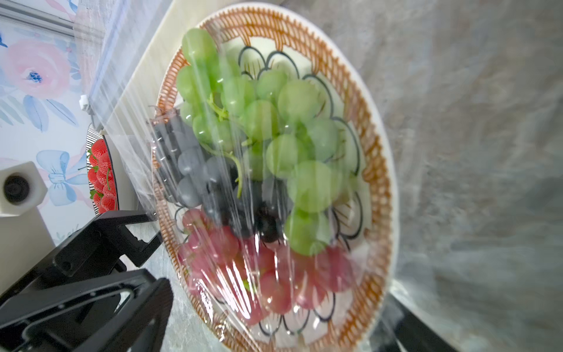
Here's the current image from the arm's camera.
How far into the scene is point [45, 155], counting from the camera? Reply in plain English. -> Its depth is about 51.5 centimetres.
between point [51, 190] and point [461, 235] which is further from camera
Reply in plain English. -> My answer is point [51, 190].
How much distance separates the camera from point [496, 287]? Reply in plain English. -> I'd estimate 8.2 centimetres.
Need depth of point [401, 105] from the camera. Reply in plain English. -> It's about 9.6 centimetres away.
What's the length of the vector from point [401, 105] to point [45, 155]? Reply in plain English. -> That's roughly 77.5 centimetres.
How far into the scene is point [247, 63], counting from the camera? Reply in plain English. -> 10.5 centimetres, roughly.
